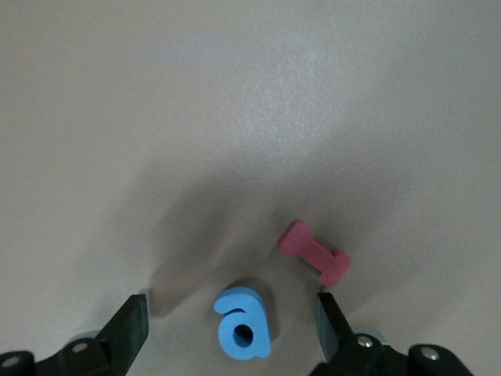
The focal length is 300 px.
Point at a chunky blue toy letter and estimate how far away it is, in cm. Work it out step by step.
Position in the image: (244, 330)
Edge pixels: (236, 288), (248, 359)
Span in the image = sqrt((248 - 236)**2 + (359 - 288)**2) = 72 px
Actual span ~ 3.5 cm
Distance = focal length * actual span / span in the image = 300 * 3.5 / 72 = 14.6 cm
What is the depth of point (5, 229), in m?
0.15
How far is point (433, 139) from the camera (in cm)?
13.9
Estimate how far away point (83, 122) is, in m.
0.15
